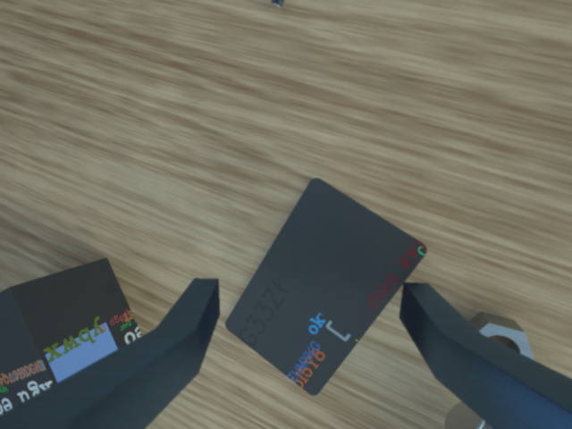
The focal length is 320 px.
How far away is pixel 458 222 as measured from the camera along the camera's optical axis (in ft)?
0.388

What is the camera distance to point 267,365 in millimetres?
150

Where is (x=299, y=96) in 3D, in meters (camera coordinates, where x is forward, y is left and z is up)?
(0.130, -0.006, 0.049)

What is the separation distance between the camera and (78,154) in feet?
0.555

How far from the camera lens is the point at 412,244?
0.404 feet

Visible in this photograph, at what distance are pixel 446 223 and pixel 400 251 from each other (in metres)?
0.020

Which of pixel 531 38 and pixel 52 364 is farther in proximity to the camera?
pixel 52 364

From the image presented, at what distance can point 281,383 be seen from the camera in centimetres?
15.0

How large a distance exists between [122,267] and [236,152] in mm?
91

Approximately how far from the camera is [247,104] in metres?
0.137

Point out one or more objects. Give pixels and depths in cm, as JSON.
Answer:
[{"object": "card", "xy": [322, 285], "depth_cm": 13.6}, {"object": "box", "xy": [60, 328], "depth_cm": 13.7}]

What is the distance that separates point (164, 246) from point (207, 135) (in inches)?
2.37

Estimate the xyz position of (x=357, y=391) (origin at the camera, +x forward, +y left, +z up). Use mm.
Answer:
(139, -31, -78)

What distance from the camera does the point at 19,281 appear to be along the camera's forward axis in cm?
19.6

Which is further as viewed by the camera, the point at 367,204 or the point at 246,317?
the point at 246,317

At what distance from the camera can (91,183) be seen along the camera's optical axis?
0.169 m

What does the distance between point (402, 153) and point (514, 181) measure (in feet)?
0.128
